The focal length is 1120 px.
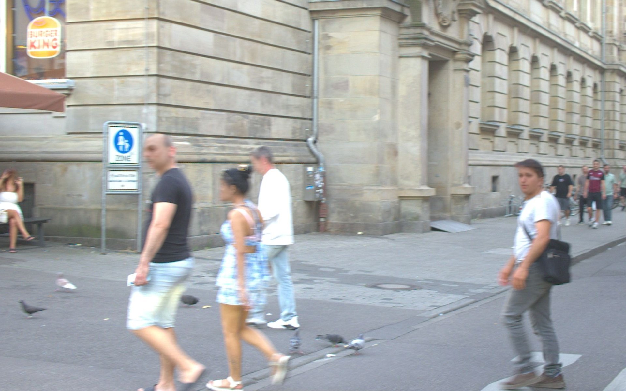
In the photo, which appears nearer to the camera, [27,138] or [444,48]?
[27,138]

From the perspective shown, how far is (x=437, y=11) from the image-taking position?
24557mm

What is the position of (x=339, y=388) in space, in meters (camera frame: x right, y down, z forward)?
(0.21, 1.44, 8.21)

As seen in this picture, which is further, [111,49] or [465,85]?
[465,85]

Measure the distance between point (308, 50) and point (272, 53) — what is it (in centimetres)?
176

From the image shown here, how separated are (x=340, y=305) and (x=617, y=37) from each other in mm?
44227

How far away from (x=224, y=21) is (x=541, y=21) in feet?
67.9

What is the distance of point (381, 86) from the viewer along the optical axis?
2339cm

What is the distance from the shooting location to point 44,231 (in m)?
18.9

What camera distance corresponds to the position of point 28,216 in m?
16.9

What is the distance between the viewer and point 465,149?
27483 mm

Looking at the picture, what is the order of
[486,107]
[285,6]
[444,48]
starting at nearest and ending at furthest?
1. [285,6]
2. [444,48]
3. [486,107]

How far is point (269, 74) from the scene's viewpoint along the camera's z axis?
21657mm

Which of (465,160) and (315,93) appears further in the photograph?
(465,160)

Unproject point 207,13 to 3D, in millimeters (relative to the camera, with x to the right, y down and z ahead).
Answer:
(-1782, -3059, 19321)

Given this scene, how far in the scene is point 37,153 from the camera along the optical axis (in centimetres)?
1902

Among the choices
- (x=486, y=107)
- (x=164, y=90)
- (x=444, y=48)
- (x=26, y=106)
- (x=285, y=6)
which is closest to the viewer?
(x=26, y=106)

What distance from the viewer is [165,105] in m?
18.3

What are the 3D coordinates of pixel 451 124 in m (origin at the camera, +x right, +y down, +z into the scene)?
(3.44, -1.63, 27.30)

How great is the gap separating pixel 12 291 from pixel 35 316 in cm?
200

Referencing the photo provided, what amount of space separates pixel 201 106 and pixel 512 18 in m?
18.6

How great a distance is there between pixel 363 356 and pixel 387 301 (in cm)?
417

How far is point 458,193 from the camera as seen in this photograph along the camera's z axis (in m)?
27.3
